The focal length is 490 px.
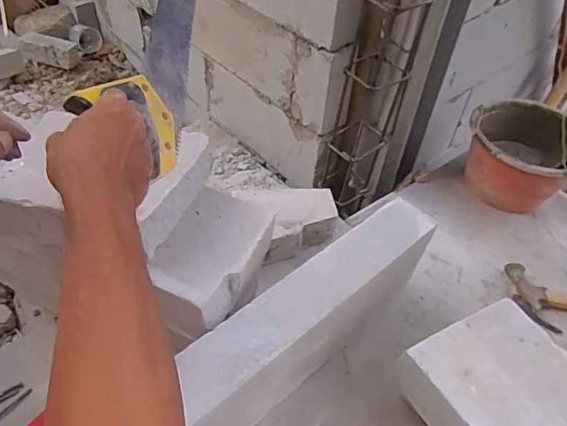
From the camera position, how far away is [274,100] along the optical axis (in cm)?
110.9

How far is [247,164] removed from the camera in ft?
3.782

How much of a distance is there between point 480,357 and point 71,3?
1463 mm

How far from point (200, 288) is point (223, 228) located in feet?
0.348

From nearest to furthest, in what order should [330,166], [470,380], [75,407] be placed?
[75,407]
[470,380]
[330,166]

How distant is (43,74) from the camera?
1.373m

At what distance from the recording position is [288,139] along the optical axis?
115.8 centimetres

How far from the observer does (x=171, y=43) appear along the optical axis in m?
0.604

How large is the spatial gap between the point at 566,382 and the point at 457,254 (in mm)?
348

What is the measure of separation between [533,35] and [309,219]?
2.377 ft

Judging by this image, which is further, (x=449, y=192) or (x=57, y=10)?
(x=57, y=10)

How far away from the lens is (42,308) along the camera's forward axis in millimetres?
747

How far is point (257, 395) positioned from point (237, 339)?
0.080m

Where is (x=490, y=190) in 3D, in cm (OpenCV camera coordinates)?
(41.5, -4.8, 108.5)

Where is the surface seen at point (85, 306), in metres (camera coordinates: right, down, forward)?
(-0.121, 0.057, 0.285)

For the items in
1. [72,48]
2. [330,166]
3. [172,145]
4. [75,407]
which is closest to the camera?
[75,407]

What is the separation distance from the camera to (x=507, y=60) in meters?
1.226

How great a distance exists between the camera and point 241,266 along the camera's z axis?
0.629m

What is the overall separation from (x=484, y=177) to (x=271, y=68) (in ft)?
1.627

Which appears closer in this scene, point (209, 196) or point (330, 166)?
point (209, 196)

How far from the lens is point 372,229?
74.7cm

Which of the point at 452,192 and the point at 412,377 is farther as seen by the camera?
the point at 452,192

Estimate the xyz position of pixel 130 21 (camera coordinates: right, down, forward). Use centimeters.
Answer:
(-45.8, -57.6, 138.7)
